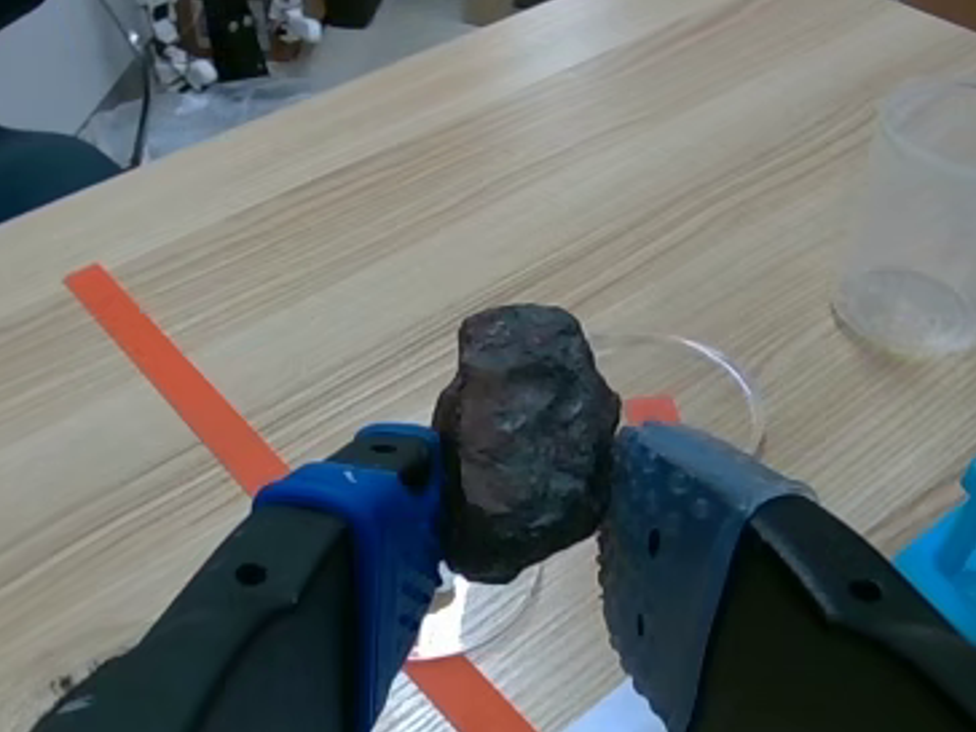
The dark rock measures 23 mm across.
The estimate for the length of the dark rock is 35 mm.
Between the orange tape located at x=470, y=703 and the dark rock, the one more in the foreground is the dark rock.
